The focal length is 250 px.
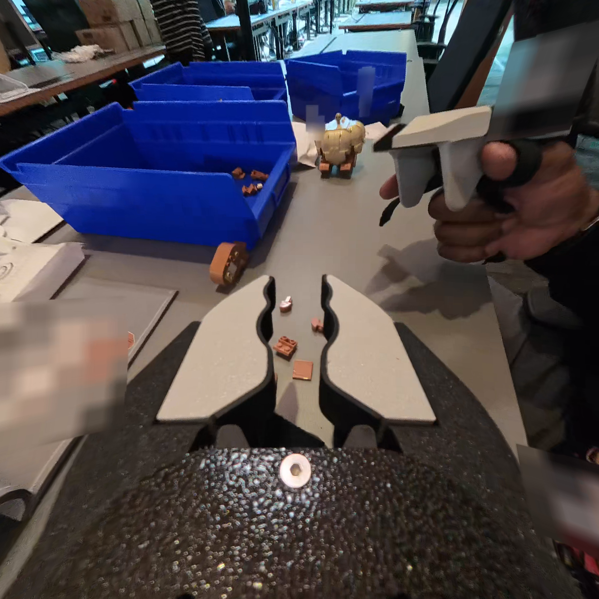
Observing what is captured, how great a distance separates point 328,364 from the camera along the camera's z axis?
76mm

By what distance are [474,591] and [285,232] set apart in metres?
0.330

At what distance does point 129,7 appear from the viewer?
1911 mm

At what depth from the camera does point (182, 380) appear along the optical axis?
2.80 inches

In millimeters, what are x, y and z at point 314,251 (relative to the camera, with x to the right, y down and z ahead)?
(19, -59, 309)

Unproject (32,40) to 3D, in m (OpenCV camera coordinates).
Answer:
(-1.971, -1.918, 1.858)

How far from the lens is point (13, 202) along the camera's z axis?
41.6cm

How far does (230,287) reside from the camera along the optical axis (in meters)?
0.280

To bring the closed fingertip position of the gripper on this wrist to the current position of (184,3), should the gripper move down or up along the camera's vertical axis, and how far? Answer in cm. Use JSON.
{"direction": "up", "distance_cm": 180.1}

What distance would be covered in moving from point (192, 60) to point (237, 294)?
2455 millimetres

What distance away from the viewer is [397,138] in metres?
0.155

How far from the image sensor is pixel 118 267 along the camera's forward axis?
0.311 m

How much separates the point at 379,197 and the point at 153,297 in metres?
0.331

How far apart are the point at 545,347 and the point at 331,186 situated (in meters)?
0.385

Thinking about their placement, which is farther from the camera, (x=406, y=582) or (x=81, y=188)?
(x=81, y=188)

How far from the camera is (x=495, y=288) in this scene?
0.414 m

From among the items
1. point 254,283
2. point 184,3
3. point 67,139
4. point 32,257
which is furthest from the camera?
point 184,3

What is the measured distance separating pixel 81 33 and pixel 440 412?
10.416ft

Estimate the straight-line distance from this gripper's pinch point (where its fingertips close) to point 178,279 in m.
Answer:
0.204

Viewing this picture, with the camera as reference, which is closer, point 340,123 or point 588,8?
point 588,8

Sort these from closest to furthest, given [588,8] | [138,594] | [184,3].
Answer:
[138,594]
[588,8]
[184,3]

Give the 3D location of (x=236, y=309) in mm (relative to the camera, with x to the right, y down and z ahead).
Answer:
(-25, 4, 100)

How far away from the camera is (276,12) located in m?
3.551

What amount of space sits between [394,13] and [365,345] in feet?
15.975

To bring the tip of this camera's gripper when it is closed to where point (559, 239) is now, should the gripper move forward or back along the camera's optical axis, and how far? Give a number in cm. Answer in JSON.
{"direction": "forward", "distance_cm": 5.8}

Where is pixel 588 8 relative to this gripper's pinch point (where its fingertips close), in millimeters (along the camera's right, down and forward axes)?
(182, -172, 15)

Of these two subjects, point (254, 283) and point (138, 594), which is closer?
point (138, 594)
